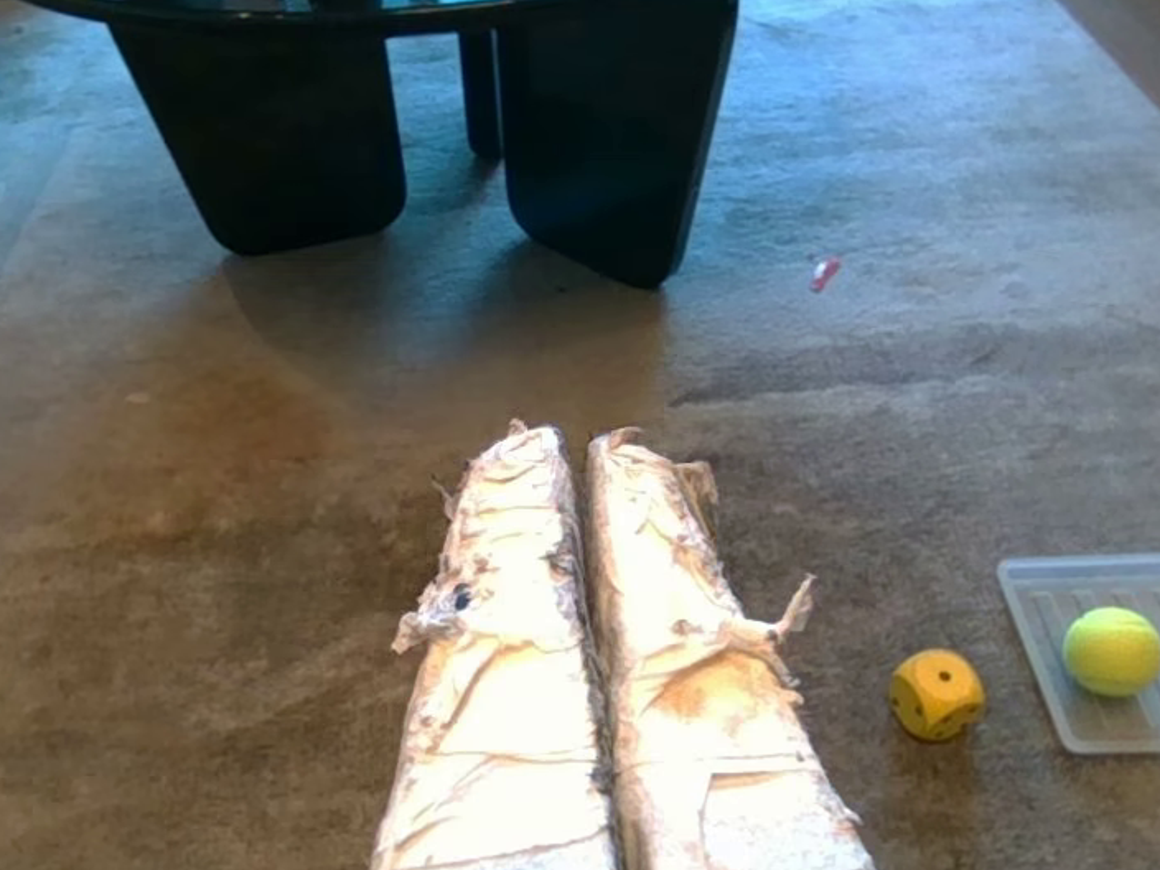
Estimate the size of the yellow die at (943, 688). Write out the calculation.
True size ≈ 6.6 cm
Endpoints: (897, 720), (973, 669)
Apparent size = √((973 - 897)² + (720 - 669)²) = 92 px
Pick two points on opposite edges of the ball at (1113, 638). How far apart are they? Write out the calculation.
True size ≈ 6.7 cm
Endpoints: (1113, 607), (1113, 696)
Apparent size = 696 - 607 = 89 px
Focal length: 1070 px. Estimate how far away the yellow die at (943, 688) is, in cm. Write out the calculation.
Distance = focal length × true size / apparent size = 1070 × 6.6 / 92 = 76.8 cm
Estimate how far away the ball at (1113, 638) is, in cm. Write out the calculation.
Distance = focal length × true size / apparent size = 1070 × 6.7 / 89 = 80.6 cm
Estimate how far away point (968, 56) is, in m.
1.537
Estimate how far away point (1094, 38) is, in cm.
154.5
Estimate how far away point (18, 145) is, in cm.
154.2
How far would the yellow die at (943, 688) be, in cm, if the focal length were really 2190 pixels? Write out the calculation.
Distance = focal length × true size / apparent size = 2190 × 6.6 / 92 = 157.1 cm
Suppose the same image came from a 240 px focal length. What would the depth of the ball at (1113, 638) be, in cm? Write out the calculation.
Distance = focal length × true size / apparent size = 240 × 6.7 / 89 = 18.1 cm
